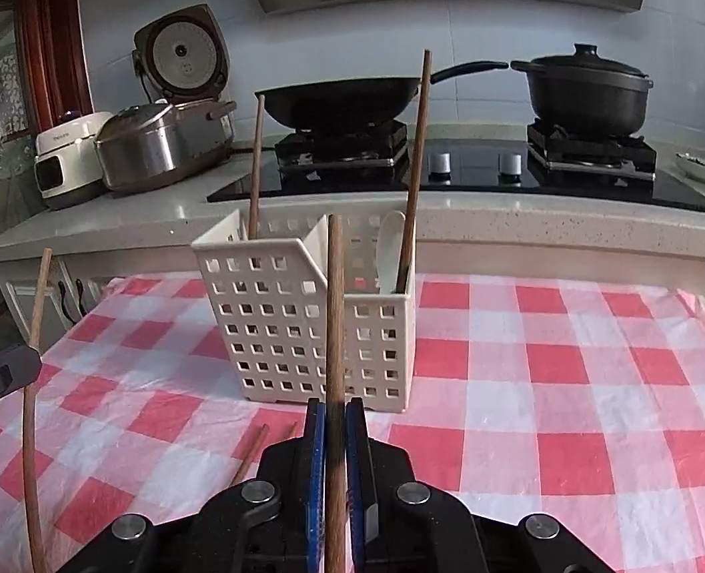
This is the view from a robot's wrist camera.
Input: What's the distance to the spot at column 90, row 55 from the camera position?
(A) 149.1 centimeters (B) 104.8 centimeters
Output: B
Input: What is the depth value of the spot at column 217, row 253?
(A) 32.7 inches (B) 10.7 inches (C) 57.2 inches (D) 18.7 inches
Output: B
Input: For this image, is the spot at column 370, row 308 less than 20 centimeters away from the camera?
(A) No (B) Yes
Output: A
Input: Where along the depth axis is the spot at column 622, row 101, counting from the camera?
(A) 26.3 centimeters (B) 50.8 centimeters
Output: B
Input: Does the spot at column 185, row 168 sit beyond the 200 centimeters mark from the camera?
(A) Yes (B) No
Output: B
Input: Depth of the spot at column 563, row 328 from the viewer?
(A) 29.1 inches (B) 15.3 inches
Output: B
